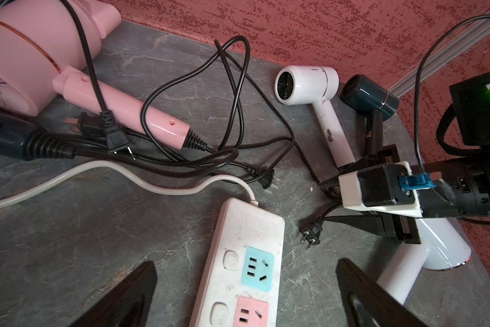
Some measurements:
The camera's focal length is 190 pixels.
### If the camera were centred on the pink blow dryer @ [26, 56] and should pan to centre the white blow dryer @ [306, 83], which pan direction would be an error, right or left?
left

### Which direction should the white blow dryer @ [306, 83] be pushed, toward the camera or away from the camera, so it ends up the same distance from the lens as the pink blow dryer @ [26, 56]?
toward the camera

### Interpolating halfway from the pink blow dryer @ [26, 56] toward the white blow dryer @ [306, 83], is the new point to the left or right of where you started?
right

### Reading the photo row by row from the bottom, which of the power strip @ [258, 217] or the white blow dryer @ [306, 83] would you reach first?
the power strip

